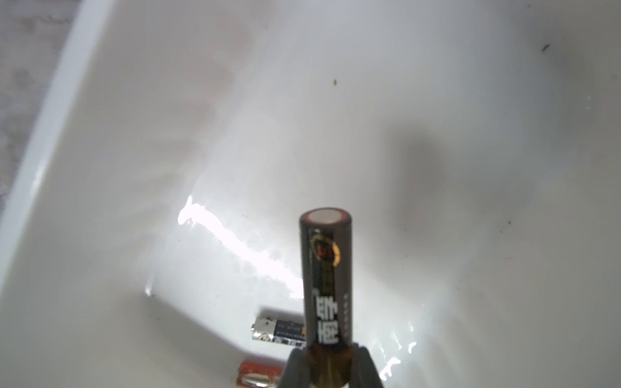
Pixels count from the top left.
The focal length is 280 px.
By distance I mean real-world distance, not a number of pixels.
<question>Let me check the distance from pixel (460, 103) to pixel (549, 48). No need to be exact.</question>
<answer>4 cm</answer>
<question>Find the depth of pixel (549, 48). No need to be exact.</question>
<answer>11 cm</answer>
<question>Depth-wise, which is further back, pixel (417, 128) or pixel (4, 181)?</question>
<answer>Pixel (4, 181)</answer>
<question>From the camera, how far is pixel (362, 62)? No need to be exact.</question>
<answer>12 cm</answer>
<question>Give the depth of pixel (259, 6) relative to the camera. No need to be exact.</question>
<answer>12 cm</answer>
